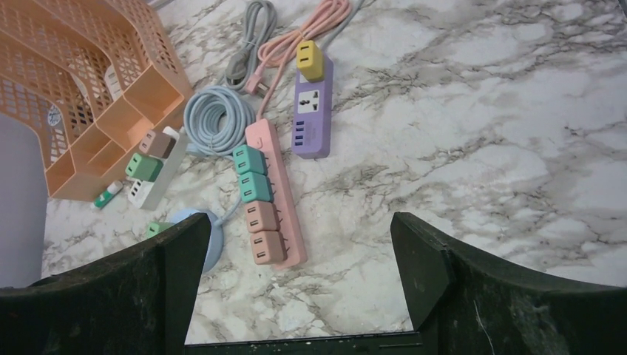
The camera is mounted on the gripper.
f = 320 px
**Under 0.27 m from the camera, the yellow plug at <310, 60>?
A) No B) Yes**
A)

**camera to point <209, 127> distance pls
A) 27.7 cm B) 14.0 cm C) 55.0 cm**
C)

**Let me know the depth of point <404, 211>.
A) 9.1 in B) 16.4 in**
B)

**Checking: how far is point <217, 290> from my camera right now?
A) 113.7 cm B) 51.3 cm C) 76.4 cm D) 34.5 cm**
B)

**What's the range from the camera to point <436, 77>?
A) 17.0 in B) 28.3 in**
A)

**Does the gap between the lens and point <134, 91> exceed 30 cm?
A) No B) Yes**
B)

